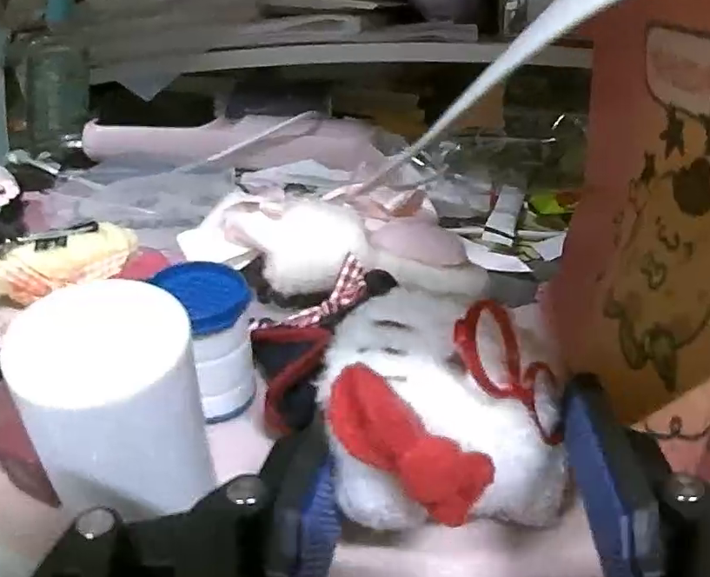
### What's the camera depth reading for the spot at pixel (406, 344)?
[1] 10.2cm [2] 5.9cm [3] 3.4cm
1

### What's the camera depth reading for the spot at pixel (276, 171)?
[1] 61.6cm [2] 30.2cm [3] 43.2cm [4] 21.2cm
2

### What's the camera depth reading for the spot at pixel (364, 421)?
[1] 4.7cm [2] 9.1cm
2

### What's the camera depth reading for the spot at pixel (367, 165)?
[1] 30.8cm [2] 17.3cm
1

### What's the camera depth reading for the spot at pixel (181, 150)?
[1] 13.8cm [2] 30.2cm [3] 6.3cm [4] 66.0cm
2

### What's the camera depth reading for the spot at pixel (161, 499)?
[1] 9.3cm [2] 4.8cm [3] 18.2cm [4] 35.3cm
1

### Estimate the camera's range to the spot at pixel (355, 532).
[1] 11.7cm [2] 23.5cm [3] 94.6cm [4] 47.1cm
1

